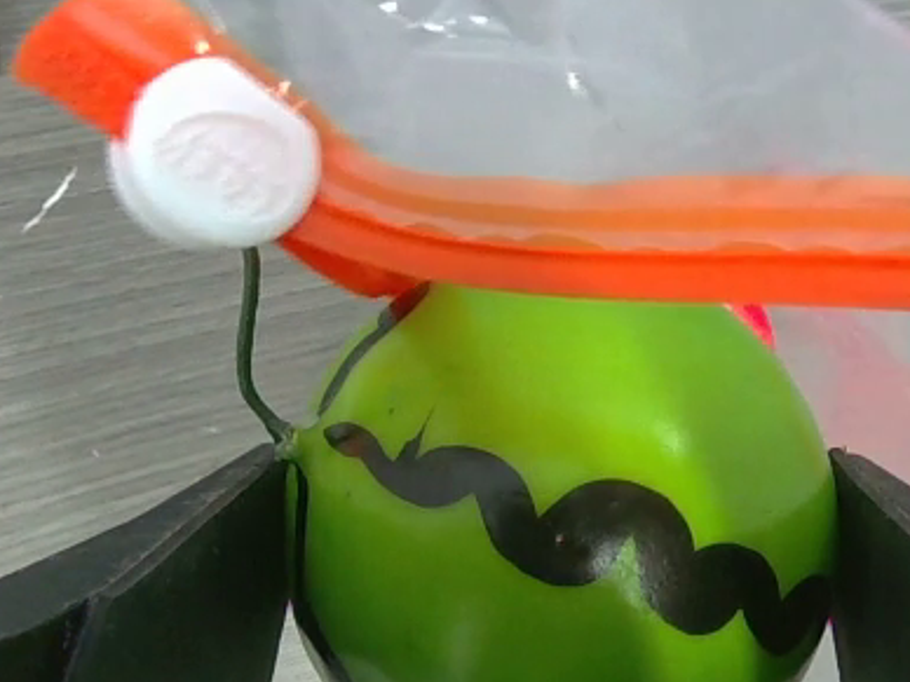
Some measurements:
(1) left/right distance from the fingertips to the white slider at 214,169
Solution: Roughly 2.7 cm to the left for the white slider at 214,169.
